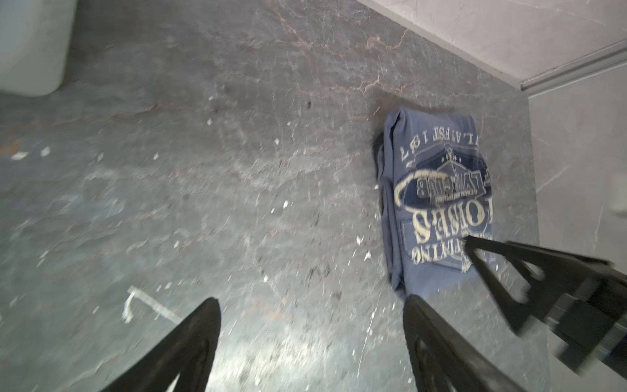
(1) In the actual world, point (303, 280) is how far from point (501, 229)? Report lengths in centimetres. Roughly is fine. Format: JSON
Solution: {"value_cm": 43}
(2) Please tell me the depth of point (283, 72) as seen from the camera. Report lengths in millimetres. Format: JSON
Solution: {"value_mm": 273}
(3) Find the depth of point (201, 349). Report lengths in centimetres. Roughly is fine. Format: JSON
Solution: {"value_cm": 8}
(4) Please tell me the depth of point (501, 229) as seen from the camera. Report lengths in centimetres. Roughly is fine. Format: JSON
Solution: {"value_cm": 44}
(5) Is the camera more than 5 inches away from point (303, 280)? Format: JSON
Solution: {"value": true}
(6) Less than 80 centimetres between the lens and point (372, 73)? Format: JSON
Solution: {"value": true}
